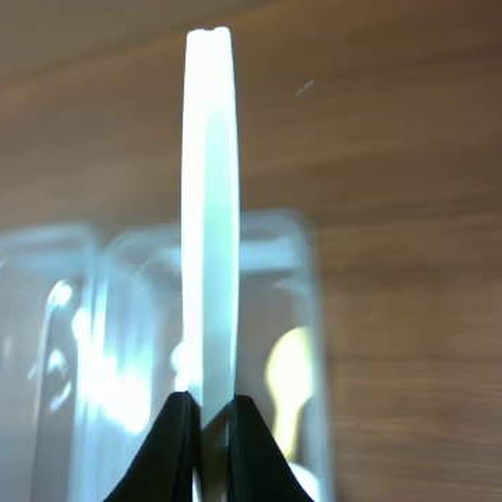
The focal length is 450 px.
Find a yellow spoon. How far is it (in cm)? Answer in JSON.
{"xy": [290, 364], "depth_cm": 32.7}
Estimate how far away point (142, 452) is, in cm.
6.7
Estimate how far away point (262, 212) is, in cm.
36.8
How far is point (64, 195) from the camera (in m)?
0.45
